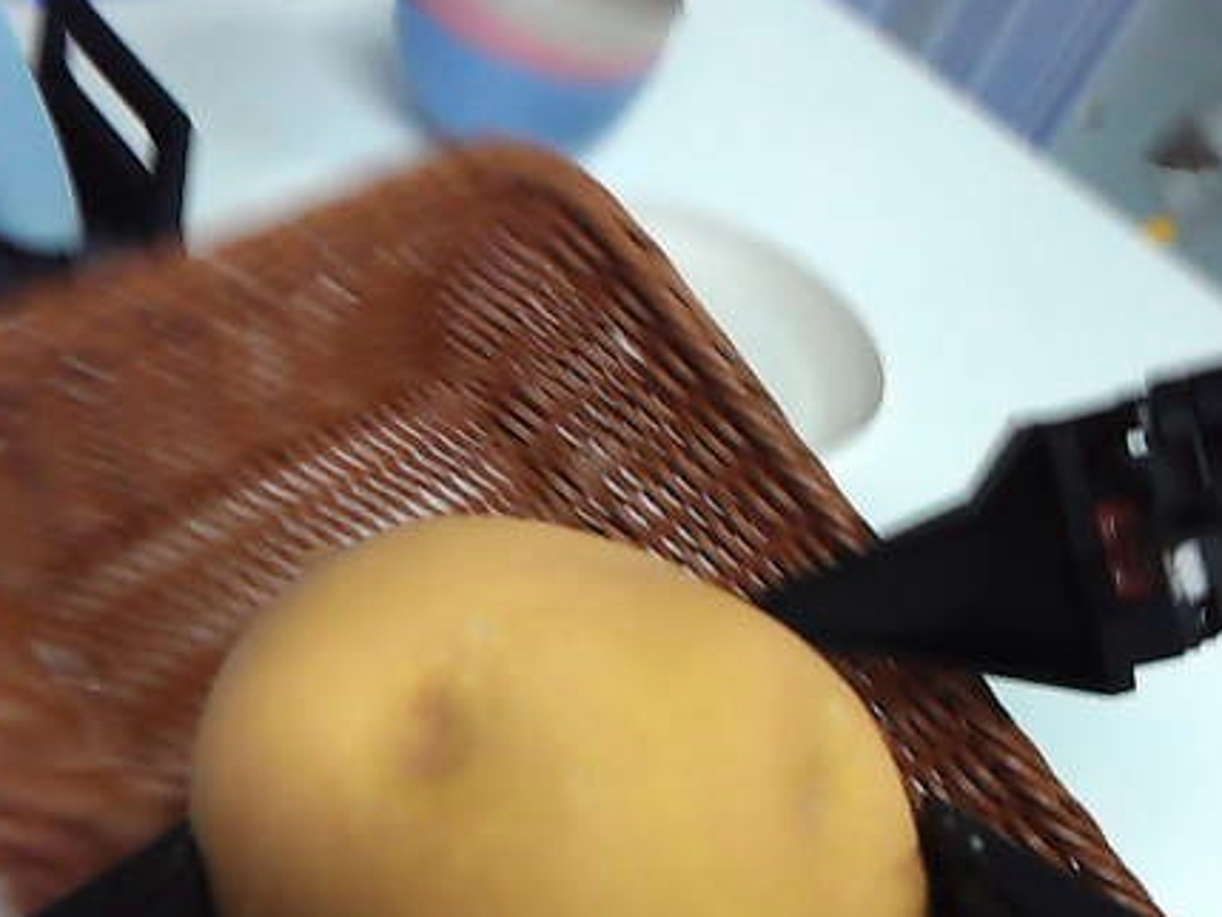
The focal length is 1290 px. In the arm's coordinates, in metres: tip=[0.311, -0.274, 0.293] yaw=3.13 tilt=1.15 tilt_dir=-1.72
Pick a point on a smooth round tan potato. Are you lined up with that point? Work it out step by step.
Smooth round tan potato: at (585, 898)
Spot straight below the gripper: (576, 847)
Offset right in the image ≈ -0.008 m
Offset up in the image ≈ -0.024 m
Image right, in the arm's axes = (cos(yaw), sin(yaw)) = (cos(3.13), sin(3.13)) = (-1.000, 0.012)
Image up, in the arm's axes = (-sin(yaw), cos(yaw)) = (-0.012, -1.000)
Move = offset right × image right + offset up × image up = -0.008 × (-1.000, 0.012) + (-0.024) × (-0.012, -1.000) = (0.008, 0.024) m
Target = tip + move = (0.311, -0.274) + (0.008, 0.024) = (0.319, -0.250) m
Length of the move = √(0.008² + 0.024²) = 0.025 m
Lined up (within 0.02 m)? 0.025 ≥ 0.02, so no
